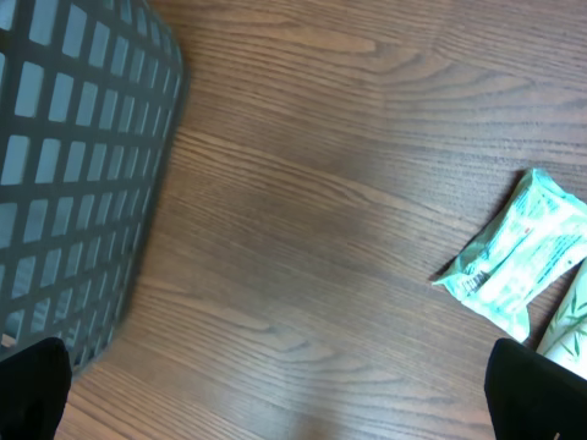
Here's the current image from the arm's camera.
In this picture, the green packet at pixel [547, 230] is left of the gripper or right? right
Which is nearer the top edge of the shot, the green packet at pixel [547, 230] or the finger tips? the green packet at pixel [547, 230]
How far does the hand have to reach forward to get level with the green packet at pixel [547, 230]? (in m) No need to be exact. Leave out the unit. 0.20
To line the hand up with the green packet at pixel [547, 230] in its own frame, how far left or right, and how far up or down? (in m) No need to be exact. right: 0.22, down: 0.07
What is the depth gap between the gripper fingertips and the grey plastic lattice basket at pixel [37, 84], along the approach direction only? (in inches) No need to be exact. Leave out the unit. 5
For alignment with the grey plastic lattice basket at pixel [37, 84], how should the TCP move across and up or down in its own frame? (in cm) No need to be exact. left: 12, up: 5
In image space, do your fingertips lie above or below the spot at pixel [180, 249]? below
